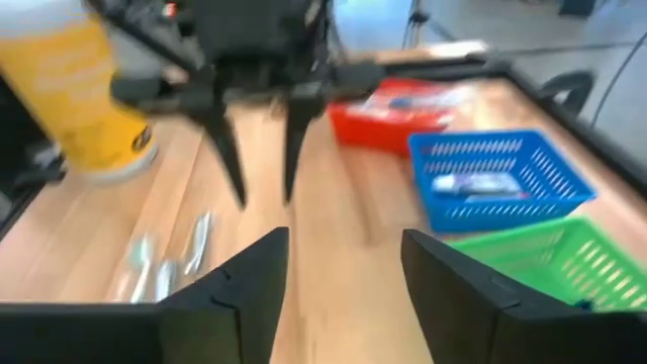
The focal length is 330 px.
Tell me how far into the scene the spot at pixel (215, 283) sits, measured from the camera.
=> It's roughly 6.7 centimeters from the lens.
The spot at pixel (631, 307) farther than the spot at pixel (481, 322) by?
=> It's 18.1 centimeters farther away.
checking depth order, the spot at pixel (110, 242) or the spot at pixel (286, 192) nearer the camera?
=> I'd say the spot at pixel (286, 192).
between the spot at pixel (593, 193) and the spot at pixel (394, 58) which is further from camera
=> I think the spot at pixel (394, 58).
